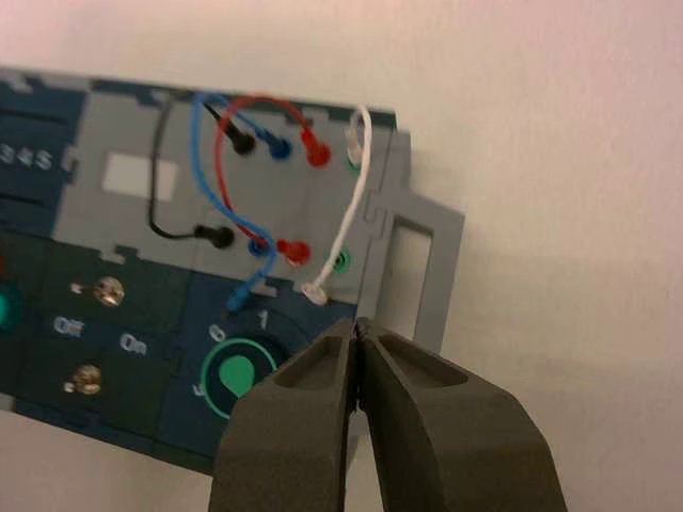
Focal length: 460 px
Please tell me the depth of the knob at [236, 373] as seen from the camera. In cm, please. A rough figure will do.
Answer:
23
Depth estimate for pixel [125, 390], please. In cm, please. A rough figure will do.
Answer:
26
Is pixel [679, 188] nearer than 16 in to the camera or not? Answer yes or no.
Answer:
yes
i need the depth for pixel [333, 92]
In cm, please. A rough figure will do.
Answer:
35
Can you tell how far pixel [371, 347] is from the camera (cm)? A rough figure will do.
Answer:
11
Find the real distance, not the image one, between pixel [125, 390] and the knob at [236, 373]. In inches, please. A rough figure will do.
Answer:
3
